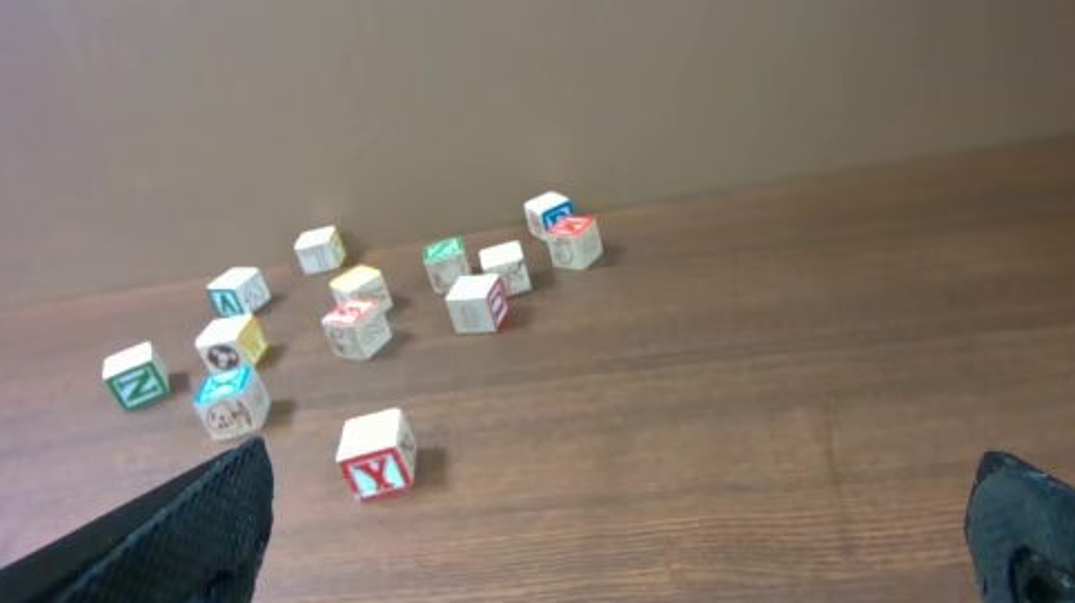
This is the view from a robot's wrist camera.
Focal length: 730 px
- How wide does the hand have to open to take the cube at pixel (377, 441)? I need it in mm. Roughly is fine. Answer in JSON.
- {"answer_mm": 36}
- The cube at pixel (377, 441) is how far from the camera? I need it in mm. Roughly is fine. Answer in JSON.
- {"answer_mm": 367}
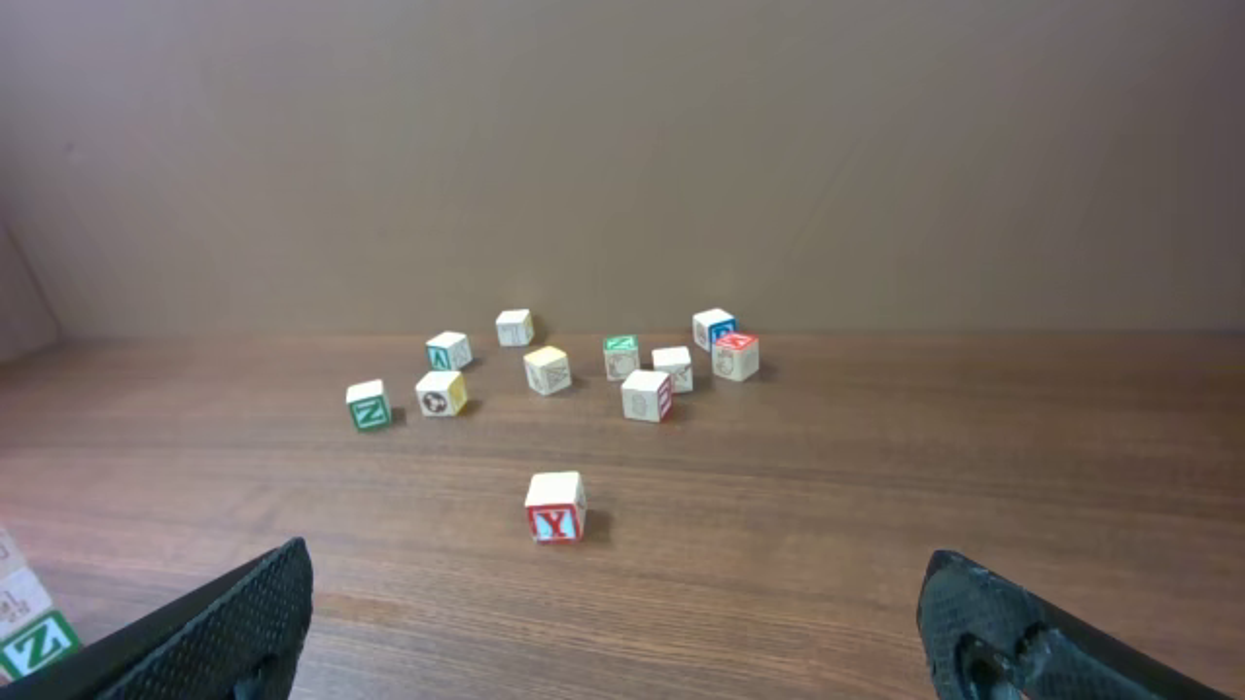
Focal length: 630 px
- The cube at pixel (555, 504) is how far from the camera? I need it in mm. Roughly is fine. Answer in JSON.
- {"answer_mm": 375}
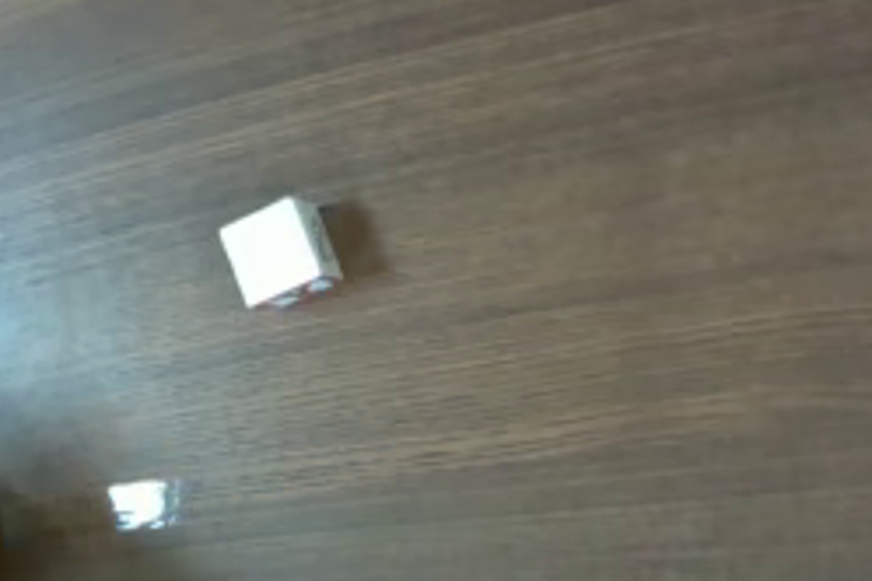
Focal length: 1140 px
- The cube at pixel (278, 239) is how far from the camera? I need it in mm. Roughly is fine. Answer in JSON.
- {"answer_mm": 403}
